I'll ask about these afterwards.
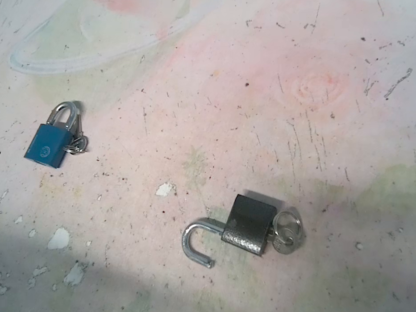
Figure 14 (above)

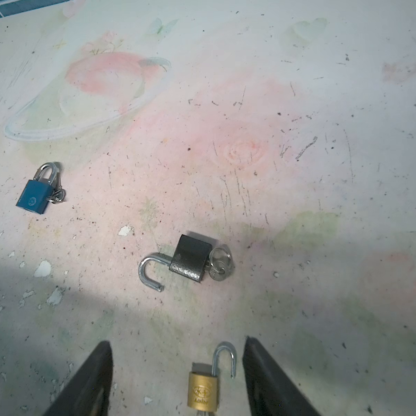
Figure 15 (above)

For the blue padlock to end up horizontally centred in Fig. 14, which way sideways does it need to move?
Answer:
right
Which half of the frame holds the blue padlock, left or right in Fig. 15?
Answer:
left
